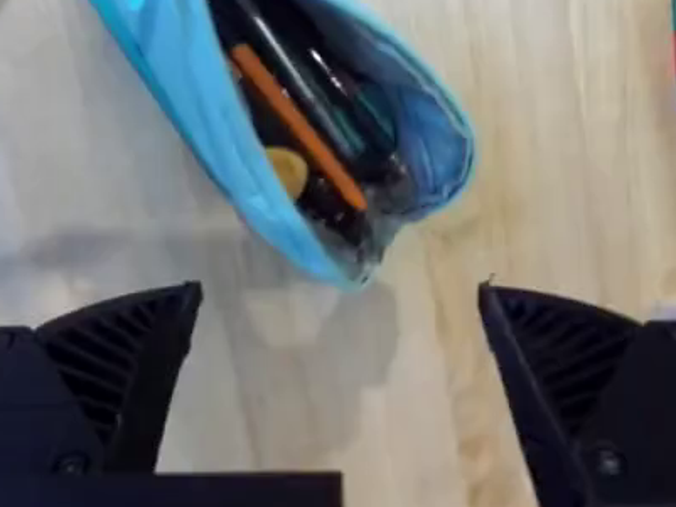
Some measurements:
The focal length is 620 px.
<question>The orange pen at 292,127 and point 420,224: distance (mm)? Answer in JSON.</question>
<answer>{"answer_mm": 116}</answer>
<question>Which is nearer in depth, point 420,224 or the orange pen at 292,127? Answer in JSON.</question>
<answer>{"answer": "orange pen at 292,127"}</answer>
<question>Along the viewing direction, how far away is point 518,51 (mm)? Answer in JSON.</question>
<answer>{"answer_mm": 413}</answer>
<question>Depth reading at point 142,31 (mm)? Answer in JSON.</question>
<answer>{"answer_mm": 291}</answer>
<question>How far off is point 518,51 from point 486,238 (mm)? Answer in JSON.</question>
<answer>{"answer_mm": 128}</answer>
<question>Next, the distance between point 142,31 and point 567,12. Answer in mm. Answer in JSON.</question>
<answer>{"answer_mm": 289}</answer>
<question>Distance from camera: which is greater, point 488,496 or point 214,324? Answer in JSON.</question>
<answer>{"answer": "point 488,496"}</answer>
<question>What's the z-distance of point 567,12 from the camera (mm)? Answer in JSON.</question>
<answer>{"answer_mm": 422}</answer>
